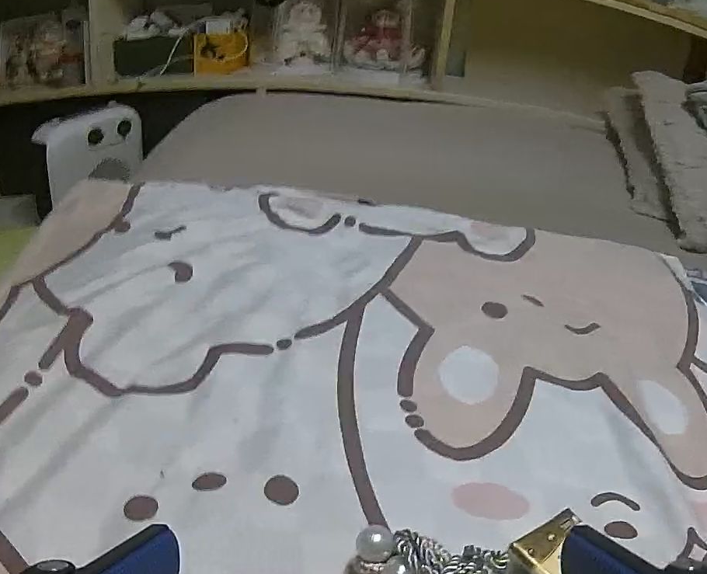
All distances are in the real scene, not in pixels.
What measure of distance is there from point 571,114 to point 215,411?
102.0cm

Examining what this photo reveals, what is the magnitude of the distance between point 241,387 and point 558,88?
1173 mm

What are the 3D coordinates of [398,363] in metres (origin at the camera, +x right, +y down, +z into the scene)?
(0.033, 0.056, 0.422)

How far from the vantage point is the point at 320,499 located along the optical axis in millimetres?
311

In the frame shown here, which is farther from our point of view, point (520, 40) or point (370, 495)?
point (520, 40)

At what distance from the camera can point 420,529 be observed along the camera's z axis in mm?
300

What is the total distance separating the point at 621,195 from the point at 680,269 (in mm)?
285

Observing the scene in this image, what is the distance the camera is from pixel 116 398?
1.169 ft

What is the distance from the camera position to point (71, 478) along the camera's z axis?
0.293 meters

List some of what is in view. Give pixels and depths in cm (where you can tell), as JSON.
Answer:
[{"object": "small gold box", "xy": [551, 573]}, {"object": "cartoon blanket", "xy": [255, 372], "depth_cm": 39.8}]

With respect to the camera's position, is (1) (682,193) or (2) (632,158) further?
(2) (632,158)

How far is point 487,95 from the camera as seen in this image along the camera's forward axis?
3.708 feet

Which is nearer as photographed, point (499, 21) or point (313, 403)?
point (313, 403)

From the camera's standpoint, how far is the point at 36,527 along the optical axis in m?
0.260

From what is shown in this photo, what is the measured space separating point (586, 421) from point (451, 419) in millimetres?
105

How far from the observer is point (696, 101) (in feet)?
2.553

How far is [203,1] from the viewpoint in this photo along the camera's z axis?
119.4 cm

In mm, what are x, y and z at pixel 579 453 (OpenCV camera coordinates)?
(154, 110, 361)
